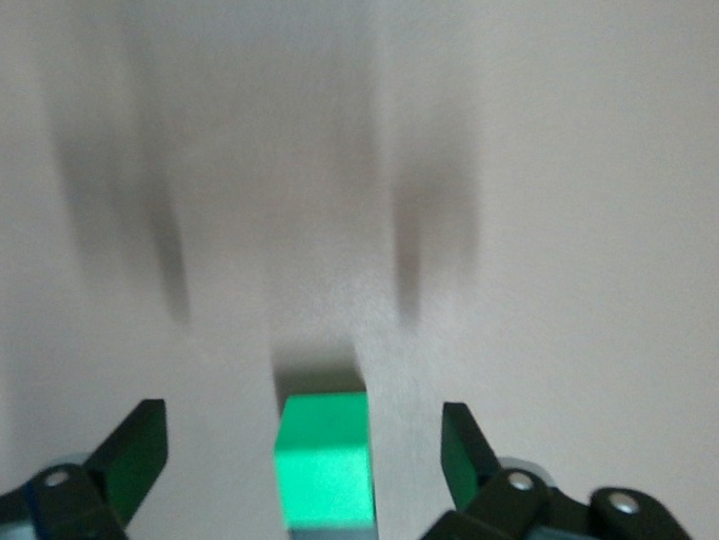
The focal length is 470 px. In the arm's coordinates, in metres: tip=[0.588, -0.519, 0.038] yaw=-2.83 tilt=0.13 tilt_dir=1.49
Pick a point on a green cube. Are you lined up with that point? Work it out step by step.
Green cube: pixel (325, 461)
Going straight down, the gripper lands at: (316, 374)
Error right in the image ~ 0.007 m
Error up in the image ~ -0.011 m
Image right, in the arm's axes = (cos(yaw), sin(yaw)) = (cos(-2.83), sin(-2.83)) = (-0.952, -0.307)
Image up, in the arm's axes = (-sin(yaw), cos(yaw)) = (0.307, -0.952)
Move = error right * image right + error up * image up = 0.007 * (-0.952, -0.307) + (-0.011) * (0.307, -0.952) = (-0.010, 0.008) m
Goal = tip + move = (0.588, -0.519) + (-0.010, 0.008) = (0.578, -0.511) m
Length of the move = sqrt((-0.010)**2 + 0.008**2) = 0.013 m
Lined up (within 0.02 m)? 0.013 < 0.02, so yes
